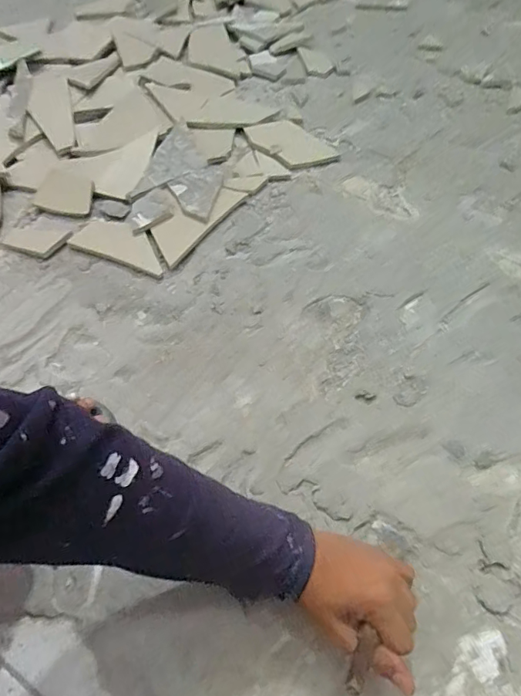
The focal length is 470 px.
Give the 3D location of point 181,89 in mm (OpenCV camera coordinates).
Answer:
(-160, -525, 952)

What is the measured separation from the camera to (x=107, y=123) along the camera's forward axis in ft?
2.772

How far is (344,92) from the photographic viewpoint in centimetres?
97.6

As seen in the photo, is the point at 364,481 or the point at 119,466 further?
the point at 364,481

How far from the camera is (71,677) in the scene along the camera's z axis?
44.4 centimetres

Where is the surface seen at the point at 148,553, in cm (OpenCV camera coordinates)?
(-8.6, 15.8, 36.0)

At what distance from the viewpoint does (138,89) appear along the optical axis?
0.929 m

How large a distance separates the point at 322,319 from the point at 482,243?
31.2cm

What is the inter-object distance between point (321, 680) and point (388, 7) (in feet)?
4.631

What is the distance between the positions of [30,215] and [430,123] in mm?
759

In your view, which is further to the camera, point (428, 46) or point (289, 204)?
point (428, 46)

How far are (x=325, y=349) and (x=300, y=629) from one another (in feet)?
1.073

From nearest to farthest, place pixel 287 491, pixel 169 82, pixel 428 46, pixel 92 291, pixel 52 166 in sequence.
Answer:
pixel 287 491 → pixel 92 291 → pixel 52 166 → pixel 169 82 → pixel 428 46

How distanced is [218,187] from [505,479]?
597 millimetres

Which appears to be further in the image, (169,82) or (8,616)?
(169,82)

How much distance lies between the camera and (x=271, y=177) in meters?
0.824

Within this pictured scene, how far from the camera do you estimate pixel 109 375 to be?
0.609m

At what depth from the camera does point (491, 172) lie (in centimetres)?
84.6

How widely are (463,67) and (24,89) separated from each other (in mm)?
905

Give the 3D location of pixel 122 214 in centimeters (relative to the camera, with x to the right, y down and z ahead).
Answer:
(-22.3, -21.5, 76.0)

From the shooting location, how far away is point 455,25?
1120 millimetres

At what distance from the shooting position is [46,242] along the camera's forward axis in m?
0.711

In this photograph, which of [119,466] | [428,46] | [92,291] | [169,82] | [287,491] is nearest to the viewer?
[119,466]
